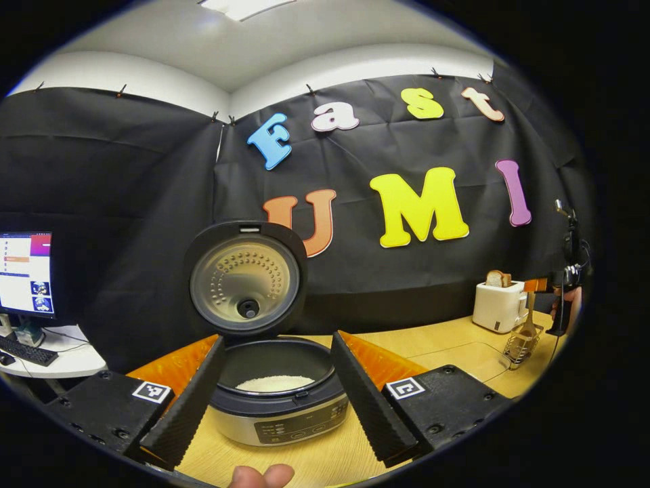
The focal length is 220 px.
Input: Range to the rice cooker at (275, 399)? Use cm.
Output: Somewhere near 17cm.
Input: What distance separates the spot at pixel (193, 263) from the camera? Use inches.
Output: 10in.
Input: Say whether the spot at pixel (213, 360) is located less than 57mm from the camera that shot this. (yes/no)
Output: No
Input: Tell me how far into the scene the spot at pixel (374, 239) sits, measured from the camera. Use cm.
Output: 72cm or so.
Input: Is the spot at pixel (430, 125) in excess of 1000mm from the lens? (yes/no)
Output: No
